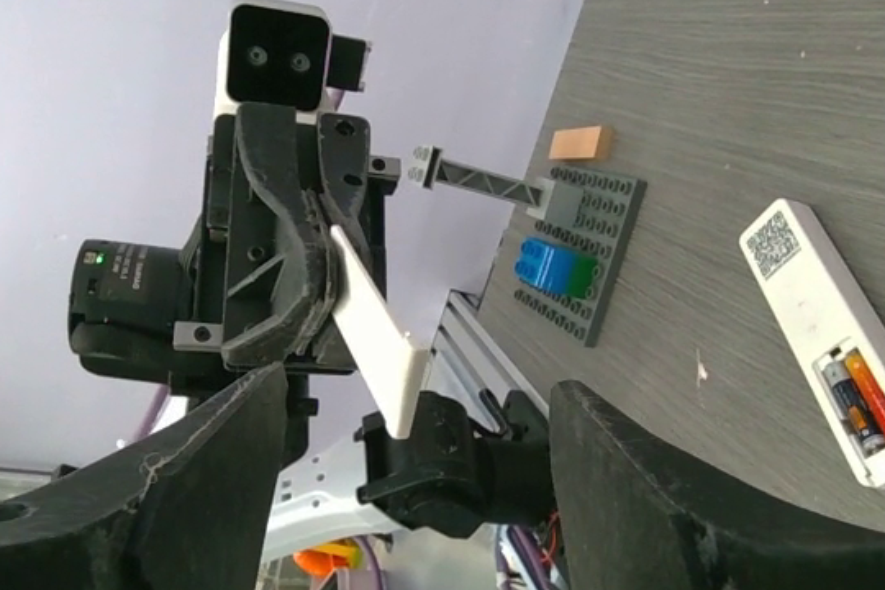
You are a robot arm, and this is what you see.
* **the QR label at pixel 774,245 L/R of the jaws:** right
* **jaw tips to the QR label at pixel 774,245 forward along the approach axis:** 175 mm
